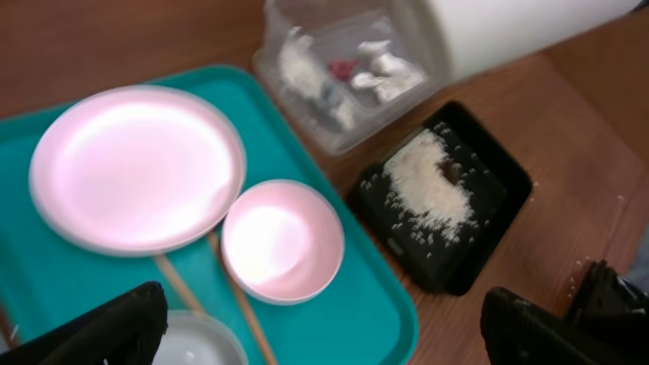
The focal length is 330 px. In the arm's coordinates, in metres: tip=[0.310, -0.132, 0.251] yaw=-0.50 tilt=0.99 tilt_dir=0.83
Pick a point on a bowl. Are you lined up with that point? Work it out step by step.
Bowl: pixel (198, 344)
Spot straight below the gripper: (237, 336)
Offset right in the picture: about -0.029 m
Offset up in the picture: about -0.006 m
Picture right, in the arm's axes = (cos(yaw), sin(yaw)) = (cos(-0.50), sin(-0.50)) = (0.878, -0.479)
Picture up, in the arm's axes = (-sin(yaw), cos(yaw)) = (0.479, 0.878)
Move = offset right * picture right + offset up * picture up = -0.029 * (0.878, -0.479) + (-0.006) * (0.479, 0.878) = (-0.028, 0.009) m
Target = tip + move = (0.310, -0.132) + (-0.028, 0.009) = (0.282, -0.123) m
Length of the move = sqrt((-0.028)^2 + 0.009^2) = 0.029 m
Lined up (within 0.02 m)? 0.029 >= 0.02, so no
